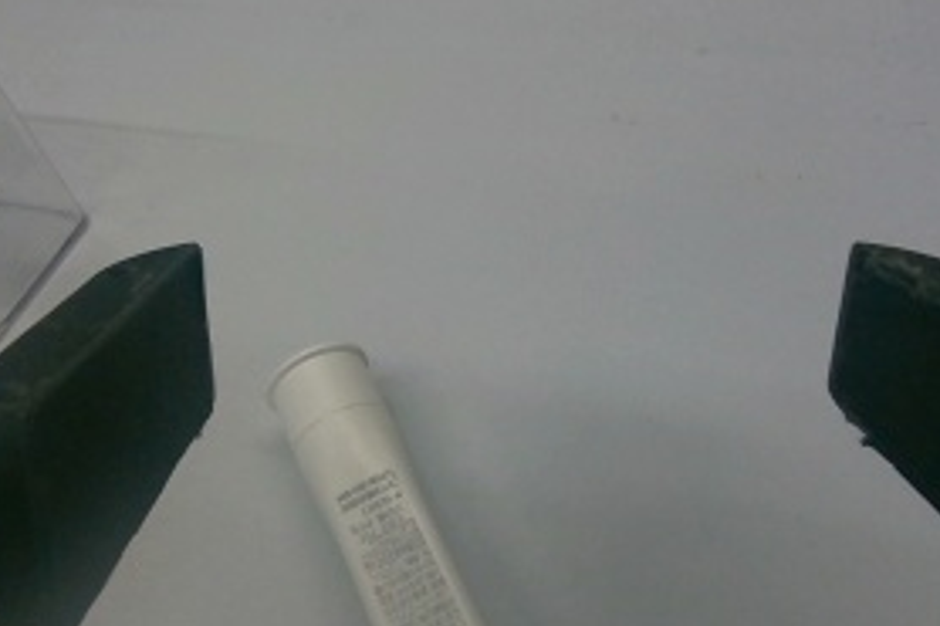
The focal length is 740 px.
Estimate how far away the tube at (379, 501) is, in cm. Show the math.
Real size ≈ 2.0 cm
Endpoints: (330, 523), (417, 485)
Size in the image = √((417 − 330)² + (523 − 485)²) = 95 px
Depth = focal length × real size / size in the image = 740 × 2.0 / 95 = 15.6 cm
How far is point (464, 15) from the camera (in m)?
0.310
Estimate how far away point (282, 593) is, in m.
0.165
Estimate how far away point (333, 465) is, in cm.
15.9
